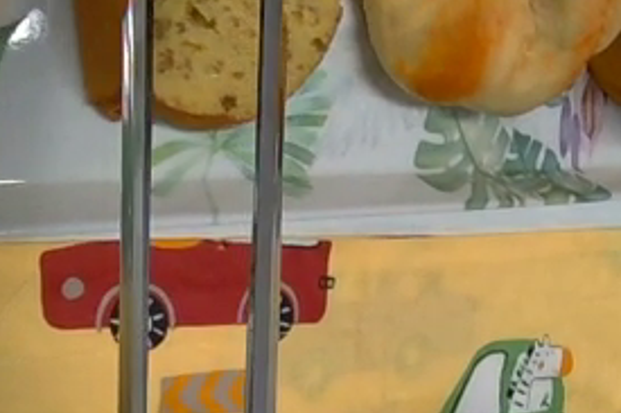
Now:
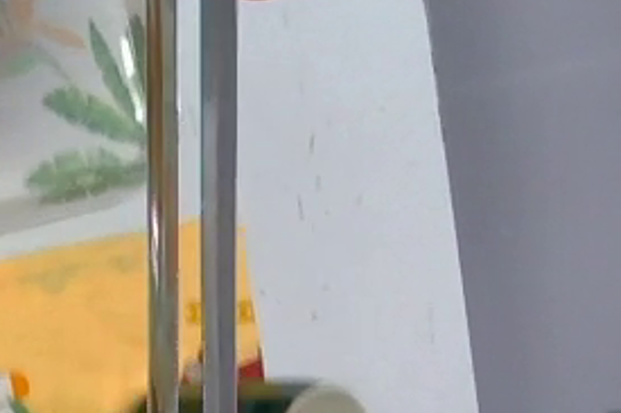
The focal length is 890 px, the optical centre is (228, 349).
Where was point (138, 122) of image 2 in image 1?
out of view
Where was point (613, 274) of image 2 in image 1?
out of view
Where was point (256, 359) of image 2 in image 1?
out of view
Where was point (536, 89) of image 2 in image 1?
out of view
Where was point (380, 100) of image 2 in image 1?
out of view
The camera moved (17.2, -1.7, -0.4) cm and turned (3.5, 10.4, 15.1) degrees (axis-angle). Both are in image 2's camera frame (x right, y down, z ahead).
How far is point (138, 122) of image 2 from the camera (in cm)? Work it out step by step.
Match in image 1: out of view, so can't triangulate
Depth ≈ 45.9 cm
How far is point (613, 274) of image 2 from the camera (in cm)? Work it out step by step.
Match in image 1: out of view, so can't triangulate
Depth ≈ 69.6 cm
